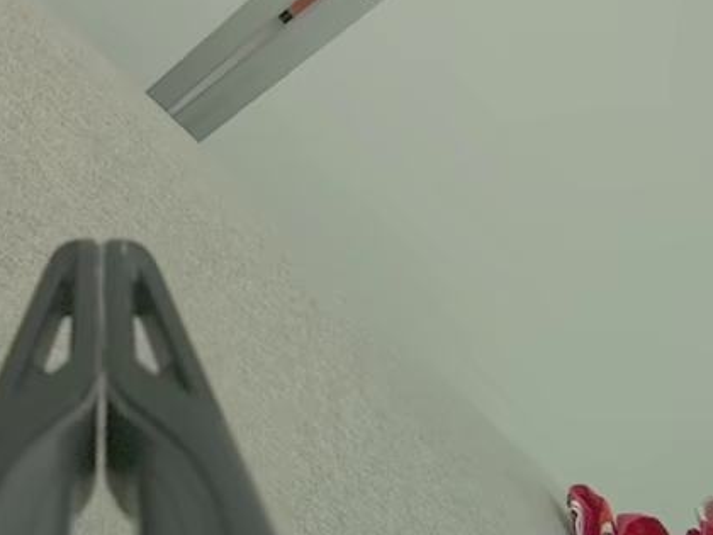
1. Between the point at (530, 349) and the point at (613, 214), what's the distance (millimetres)? A rough figure will do.
192 mm
2. distance camera the point at (562, 189)
Use millimetres. A rough figure will do.
943 mm
3. please estimate depth for the point at (530, 349)
Use millimetres. A rough figure will do.
1076 mm
4. how far between the point at (511, 406) and the point at (308, 106)
Use millimetres. A rough figure will do.
494 mm
5. Is the point at (308, 106) at less than 1300 mm from the camera? Answer yes or no.
yes
